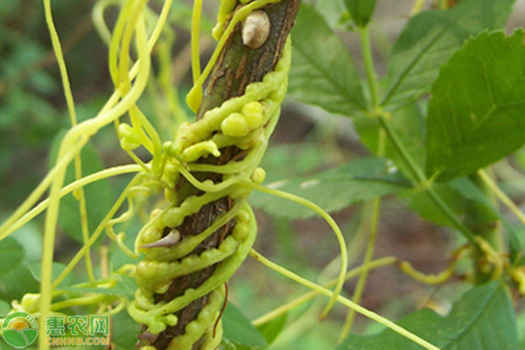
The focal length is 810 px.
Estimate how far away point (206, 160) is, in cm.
16.3
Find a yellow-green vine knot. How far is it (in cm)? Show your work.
Pixel: (233, 248)
Edge pixels: (154, 348), (288, 38)
Size in the image = √((288 - 154)² + (348 - 38)²) = 338 px
Actual size ≈ 6.8 cm
Distance from the camera = focal length × actual size / size in the image = 810 × 6.8 / 338 = 16.3 cm
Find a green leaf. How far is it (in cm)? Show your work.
Pixel: (334, 187)
Edge pixels: (254, 205), (399, 175)
Size in the image = √((399 - 254)² + (205 - 175)²) = 148 px
Actual size ≈ 4.1 cm
Distance from the camera = focal length × actual size / size in the image = 810 × 4.1 / 148 = 22.4 cm
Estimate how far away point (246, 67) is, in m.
0.162
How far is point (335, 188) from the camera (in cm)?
22.1
